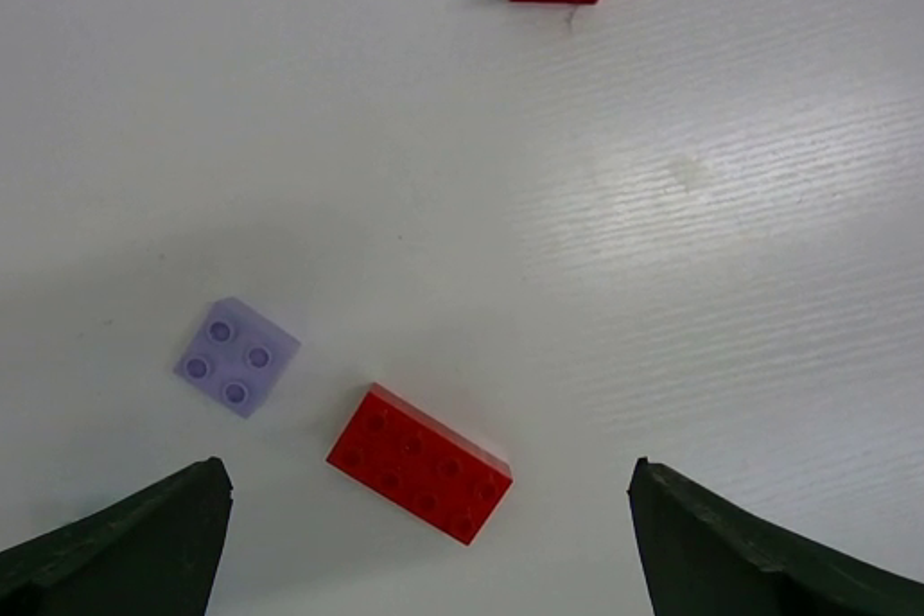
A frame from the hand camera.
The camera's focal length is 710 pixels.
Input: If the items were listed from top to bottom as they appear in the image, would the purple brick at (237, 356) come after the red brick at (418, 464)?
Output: No
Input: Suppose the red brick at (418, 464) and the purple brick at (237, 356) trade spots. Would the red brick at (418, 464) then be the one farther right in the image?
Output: No
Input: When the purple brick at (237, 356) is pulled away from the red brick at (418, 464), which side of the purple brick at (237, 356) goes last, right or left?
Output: Right
